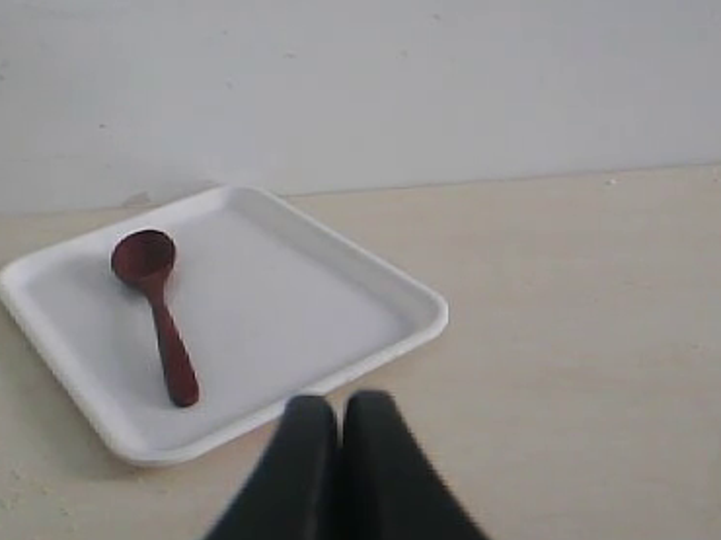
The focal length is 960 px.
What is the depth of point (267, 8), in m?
0.641
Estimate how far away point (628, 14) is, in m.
0.635
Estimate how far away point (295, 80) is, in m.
0.666
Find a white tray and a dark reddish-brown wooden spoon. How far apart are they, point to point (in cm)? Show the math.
White tray: pixel (285, 308), depth ≈ 55.8 cm
Dark reddish-brown wooden spoon: pixel (143, 260), depth ≈ 60.6 cm
Offset across the image ≈ 9.6 cm
Depth offset = 60.6 − 55.8 = 4.8 cm
Distance = √(offset across the image² + depth offset²) = √(9.6² + 4.8²) = 10.7 cm
